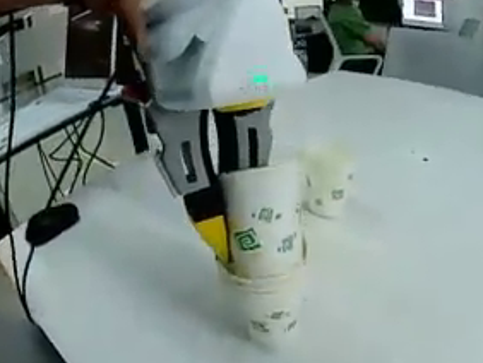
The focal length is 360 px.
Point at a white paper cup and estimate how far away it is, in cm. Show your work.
Location: (259, 196)
Endpoints: (228, 225), (298, 217)
Apparent size = √((298 − 228)² + (225 − 217)²) = 70 px
True size ≈ 4.8 cm
Depth = focal length × true size ÷ apparent size = 360 × 4.8 ÷ 70 = 24.7 cm
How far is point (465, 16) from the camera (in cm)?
263.0
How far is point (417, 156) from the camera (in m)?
0.618
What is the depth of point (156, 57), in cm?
13.3
